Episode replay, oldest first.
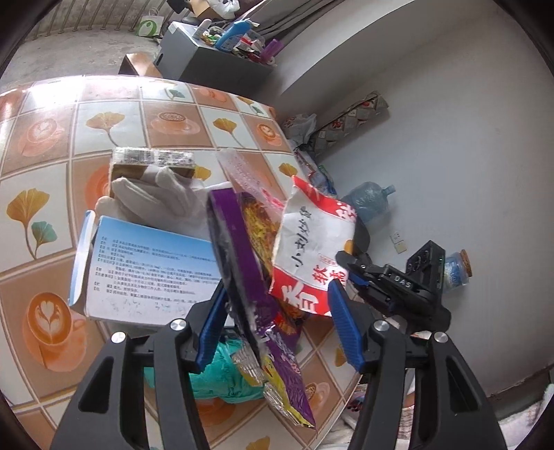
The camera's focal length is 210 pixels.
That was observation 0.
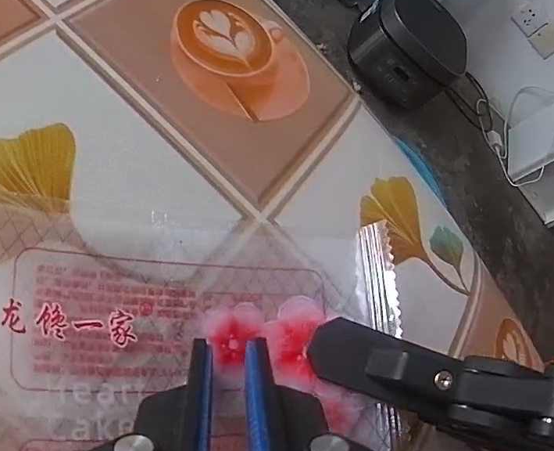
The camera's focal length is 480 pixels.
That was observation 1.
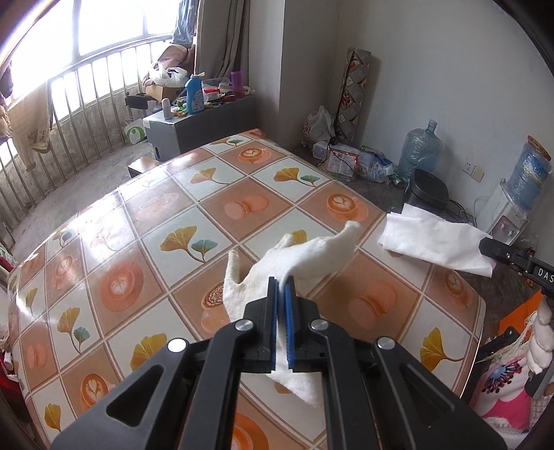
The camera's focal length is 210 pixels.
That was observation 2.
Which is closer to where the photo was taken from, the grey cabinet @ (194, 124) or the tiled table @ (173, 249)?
the tiled table
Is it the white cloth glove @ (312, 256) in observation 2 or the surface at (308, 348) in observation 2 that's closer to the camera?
the surface at (308, 348) in observation 2
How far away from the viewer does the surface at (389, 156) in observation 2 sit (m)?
around 1.37 metres
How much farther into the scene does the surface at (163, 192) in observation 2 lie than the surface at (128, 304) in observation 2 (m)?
around 0.12 metres
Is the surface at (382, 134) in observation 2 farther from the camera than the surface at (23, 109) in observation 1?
yes
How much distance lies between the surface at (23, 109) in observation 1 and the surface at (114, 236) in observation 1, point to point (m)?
around 0.05 metres
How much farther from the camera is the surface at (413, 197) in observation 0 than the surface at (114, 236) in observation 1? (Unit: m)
1.24 metres
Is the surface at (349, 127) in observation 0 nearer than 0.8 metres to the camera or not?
no
